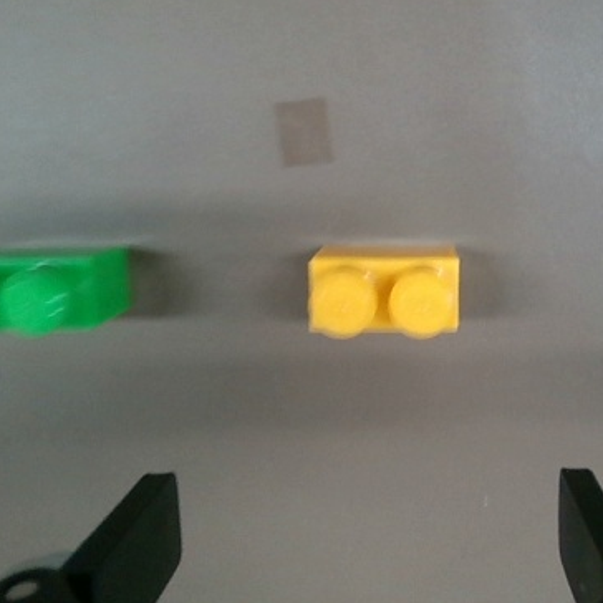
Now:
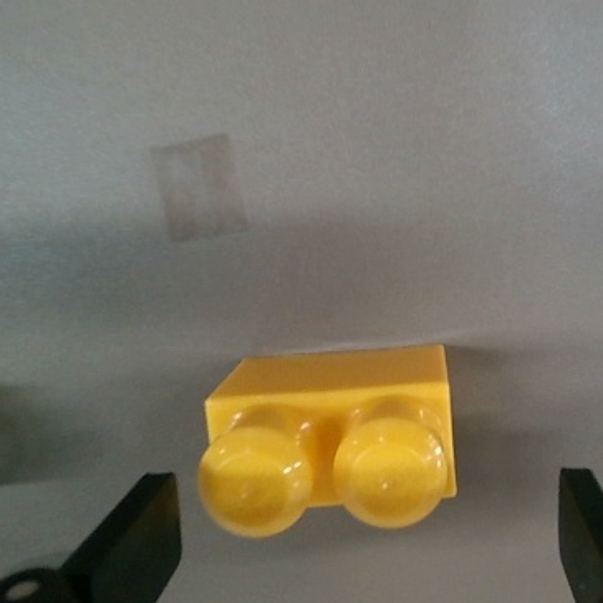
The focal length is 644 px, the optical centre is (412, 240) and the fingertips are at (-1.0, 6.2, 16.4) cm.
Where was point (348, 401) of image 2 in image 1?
[397, 265]
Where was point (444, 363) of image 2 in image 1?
[455, 253]
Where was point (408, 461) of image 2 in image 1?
[432, 296]
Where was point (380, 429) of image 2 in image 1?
[416, 279]
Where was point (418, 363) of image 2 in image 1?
[438, 253]
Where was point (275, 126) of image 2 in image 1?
[356, 96]
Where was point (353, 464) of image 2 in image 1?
[400, 296]
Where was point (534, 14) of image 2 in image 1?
[528, 35]
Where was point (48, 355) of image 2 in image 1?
[196, 233]
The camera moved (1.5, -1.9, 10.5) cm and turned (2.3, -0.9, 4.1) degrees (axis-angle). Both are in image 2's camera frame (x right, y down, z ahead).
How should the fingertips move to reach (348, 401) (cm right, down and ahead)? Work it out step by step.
In image 1: (397, 265)
Lens distortion: small
Without the rotation = (397, 265) rotated by (-2.3, 0.9, -4.1) degrees = (410, 292)
Parallax in y = 292 - 401 = -109 px
Pixels from centre = 292 - 240 = 52 px
Depth = (focal length * move down - pixels from centre * move ahead) / parallax = (644 * (-1.9) - 52 * 10.5) / (-109) = (-1223.6 - 546) / (-109) = -1769.6 / (-109) = 16.2 cm
Right of the camera = (x - centre x) * depth / focal length = (348 - 412) * 16.2 / 644 = -1.6 cm
Down from the camera = (y - centre y) * depth / focal length = (401 - 240) * 16.2 / 644 = 4.0 cm
From the fingertips = (right, down, depth) - fingertips = (-1.6, 4.0, 16.2) - (-1.0, 6.2, 16.4) = (-0.6, -2.2, -0.2) cm
Is that point where the fingertips would close? no
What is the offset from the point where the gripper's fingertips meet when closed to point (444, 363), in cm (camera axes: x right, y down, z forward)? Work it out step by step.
In image 1: (455, 253)
Lens distortion: small
Without the rotation = (455, 253) rotated by (-2.3, 0.9, -4.1) degrees = (467, 275)
Parallax in y = 275 - 363 = -88 px
Pixels from centre = 275 - 240 = 35 px
Depth = (focal length * move down - pixels from centre * move ahead) / parallax = (644 * (-1.9) - 35 * 10.5) / (-88) = (-1223.6 - 367.5) / (-88) = -1591.1 / (-88) = 18.1 cm
Right of the camera = (x - centre x) * depth / focal length = (444 - 412) * 18.1 / 644 = 0.9 cm
Down from the camera = (y - centre y) * depth / focal length = (363 - 240) * 18.1 / 644 = 3.5 cm
From the fingertips = (right, down, depth) - fingertips = (0.9, 3.5, 18.1) - (-1.0, 6.2, 16.4) = (1.9, -2.7, 1.7) cm
Is that point where the fingertips would close? no
